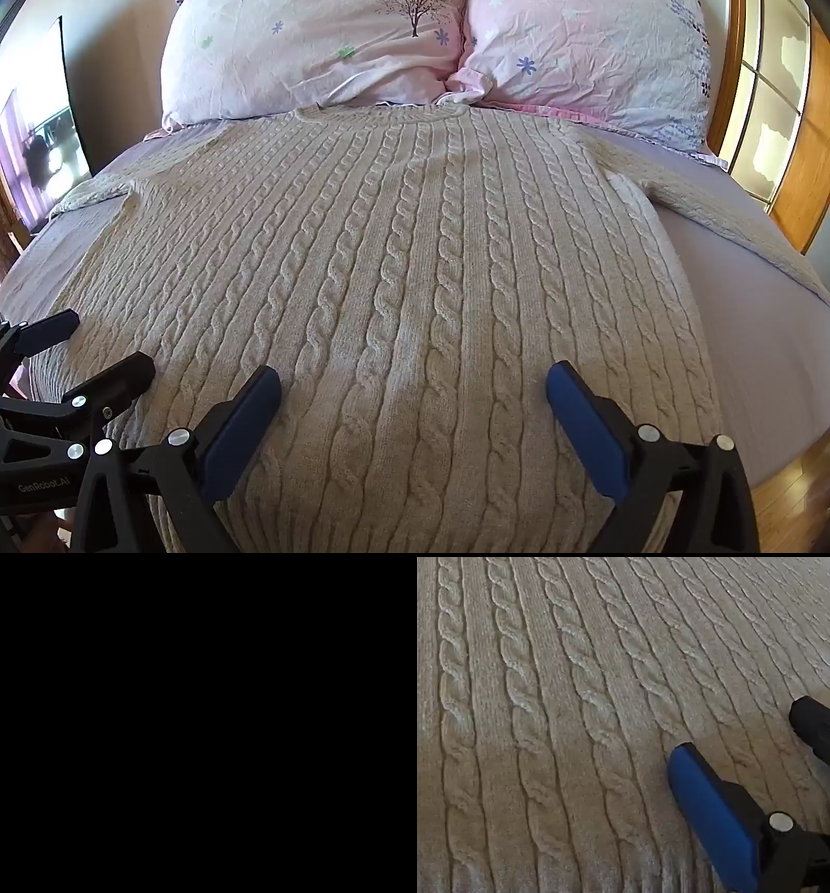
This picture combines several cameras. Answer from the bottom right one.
- the sweater at (x=525, y=633) depth estimate: 14.0 cm.
- distant one of point (x=474, y=590), point (x=639, y=822): Point (x=474, y=590).
- point (x=759, y=646) to the sweater at (x=525, y=633) dist: 11.6 cm.
- which nearer point (x=759, y=646) vs point (x=419, y=739): Point (x=419, y=739).
- point (x=655, y=648) behind point (x=785, y=787) (depth): 2.3 cm.
- point (x=655, y=756) depth: 12.5 cm.
